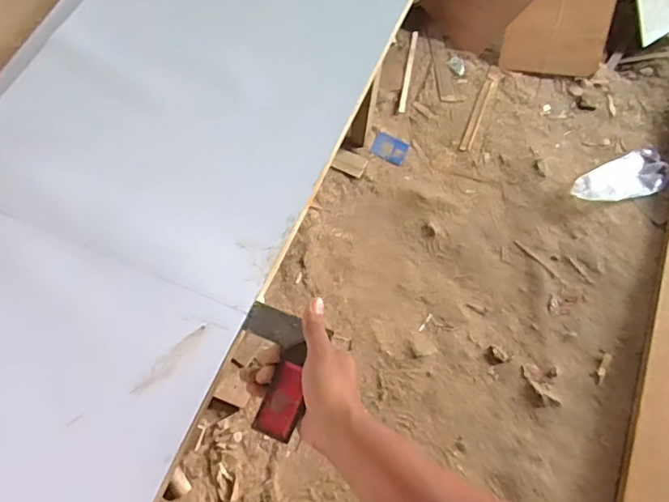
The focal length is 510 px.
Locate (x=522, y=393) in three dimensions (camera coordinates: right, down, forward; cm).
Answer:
(53.6, 40.4, 145.5)

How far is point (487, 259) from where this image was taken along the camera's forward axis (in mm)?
1631

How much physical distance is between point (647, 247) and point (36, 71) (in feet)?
5.533

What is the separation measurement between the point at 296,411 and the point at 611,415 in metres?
1.198

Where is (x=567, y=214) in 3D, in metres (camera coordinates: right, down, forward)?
(0.770, -0.119, 1.691)

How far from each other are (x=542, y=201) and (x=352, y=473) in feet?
4.778

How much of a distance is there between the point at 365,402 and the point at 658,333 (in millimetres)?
869

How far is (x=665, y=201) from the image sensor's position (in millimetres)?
1704

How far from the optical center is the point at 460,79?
189.0cm

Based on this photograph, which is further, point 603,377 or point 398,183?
point 398,183

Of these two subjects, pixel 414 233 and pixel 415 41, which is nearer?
pixel 414 233

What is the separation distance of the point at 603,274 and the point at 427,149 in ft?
2.270

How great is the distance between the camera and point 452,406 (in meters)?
1.443

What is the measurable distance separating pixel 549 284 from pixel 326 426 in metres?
1.273

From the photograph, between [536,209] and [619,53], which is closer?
[536,209]

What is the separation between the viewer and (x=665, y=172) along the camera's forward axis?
5.698 feet

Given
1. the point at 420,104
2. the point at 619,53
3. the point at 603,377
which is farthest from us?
the point at 619,53

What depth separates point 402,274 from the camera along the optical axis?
1613 mm

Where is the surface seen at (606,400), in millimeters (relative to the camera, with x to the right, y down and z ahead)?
(748, 411, 1406)

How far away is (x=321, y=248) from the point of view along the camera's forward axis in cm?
159.9

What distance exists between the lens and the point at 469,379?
1.483 meters

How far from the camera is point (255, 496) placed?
1329mm

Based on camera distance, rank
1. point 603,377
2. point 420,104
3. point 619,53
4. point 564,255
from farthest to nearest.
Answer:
1. point 619,53
2. point 420,104
3. point 564,255
4. point 603,377
